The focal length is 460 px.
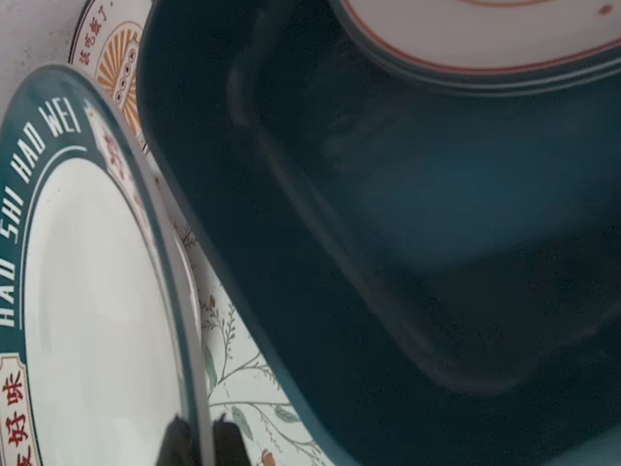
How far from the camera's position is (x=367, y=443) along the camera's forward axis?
6.90 inches

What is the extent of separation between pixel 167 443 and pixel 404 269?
0.162 m

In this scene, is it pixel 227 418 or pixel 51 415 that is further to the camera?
pixel 227 418

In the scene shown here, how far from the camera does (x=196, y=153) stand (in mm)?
244

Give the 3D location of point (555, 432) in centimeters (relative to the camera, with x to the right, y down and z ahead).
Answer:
(6.2, 4.9, 14.6)

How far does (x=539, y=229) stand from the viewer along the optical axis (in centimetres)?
19.8

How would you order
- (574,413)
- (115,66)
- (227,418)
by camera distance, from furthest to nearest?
1. (115,66)
2. (227,418)
3. (574,413)

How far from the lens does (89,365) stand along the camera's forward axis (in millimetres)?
159

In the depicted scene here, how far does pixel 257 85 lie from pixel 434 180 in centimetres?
11.8

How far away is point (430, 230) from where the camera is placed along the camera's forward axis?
0.222 m

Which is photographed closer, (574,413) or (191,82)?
(574,413)

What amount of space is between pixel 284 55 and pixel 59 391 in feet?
0.658

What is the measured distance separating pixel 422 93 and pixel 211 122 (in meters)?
0.116

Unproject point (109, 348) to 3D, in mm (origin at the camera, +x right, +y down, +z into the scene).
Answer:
(-69, 37, 149)

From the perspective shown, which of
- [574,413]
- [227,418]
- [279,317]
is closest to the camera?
[574,413]

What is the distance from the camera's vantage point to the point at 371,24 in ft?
0.668

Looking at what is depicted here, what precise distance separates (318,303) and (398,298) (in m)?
0.038

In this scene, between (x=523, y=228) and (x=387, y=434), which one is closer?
(x=387, y=434)

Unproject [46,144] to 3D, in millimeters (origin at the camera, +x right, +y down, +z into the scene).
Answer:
(-94, -29, 145)

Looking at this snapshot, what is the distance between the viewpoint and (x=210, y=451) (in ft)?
0.270

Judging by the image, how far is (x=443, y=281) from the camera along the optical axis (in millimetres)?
220

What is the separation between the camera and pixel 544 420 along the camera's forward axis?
0.159 meters
